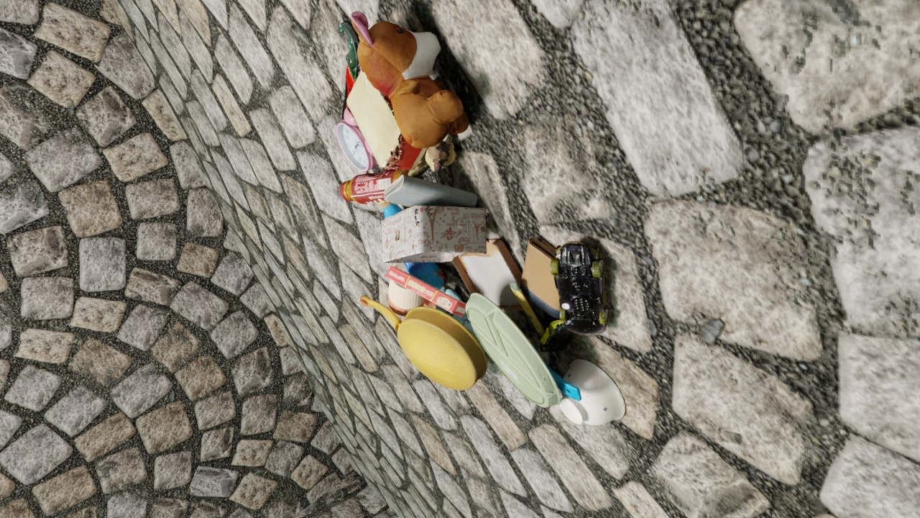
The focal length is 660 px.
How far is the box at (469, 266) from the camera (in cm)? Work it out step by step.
Edge pixels: (384, 214), (521, 280)
Physical size ≈ 25.9 cm
Size in the image = √((521 − 384)² + (280 − 214)²) = 152 px
Depth = focal length × physical size ÷ size in the image = 660 × 25.9 ÷ 152 = 112.5 cm
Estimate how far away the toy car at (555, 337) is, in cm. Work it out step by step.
Edge pixels: (543, 334), (574, 334)
Physical size ≈ 5.0 cm
Size in the image = 574 − 543 = 31 px
Depth = focal length × physical size ÷ size in the image = 660 × 5.0 ÷ 31 = 106.5 cm
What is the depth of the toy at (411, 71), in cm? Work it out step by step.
Edge pixels: (361, 12), (414, 147)
Physical size ≈ 20.5 cm
Size in the image = √((414 − 361)² + (147 − 12)²) = 145 px
Depth = focal length × physical size ÷ size in the image = 660 × 20.5 ÷ 145 = 93.3 cm
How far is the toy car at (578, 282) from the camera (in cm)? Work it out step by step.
Edge pixels: (574, 241), (584, 335)
Physical size ≈ 13.2 cm
Size in the image = √((584 − 574)² + (335 − 241)²) = 95 px
Depth = focal length × physical size ÷ size in the image = 660 × 13.2 ÷ 95 = 91.7 cm
